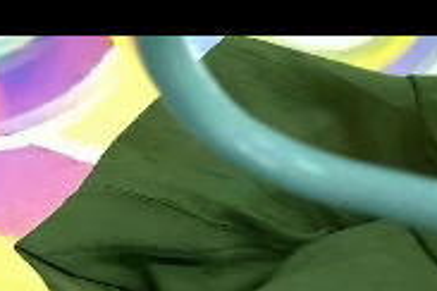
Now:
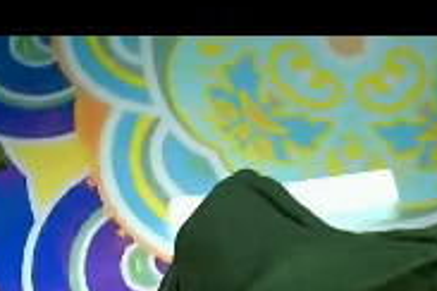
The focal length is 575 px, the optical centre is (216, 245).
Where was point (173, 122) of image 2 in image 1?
out of view
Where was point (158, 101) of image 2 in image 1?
out of view
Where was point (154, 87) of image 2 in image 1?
out of view
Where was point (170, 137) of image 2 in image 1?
out of view
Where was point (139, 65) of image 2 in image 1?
out of view
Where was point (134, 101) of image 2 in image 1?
out of view
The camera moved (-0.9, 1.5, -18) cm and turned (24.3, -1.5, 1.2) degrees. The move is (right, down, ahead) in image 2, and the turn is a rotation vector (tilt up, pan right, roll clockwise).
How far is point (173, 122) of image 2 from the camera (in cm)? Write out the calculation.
Match in image 1: out of view, so can't triangulate
Depth ≈ 48.6 cm
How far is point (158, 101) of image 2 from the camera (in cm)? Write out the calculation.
Match in image 1: out of view, so can't triangulate
Depth ≈ 49.2 cm
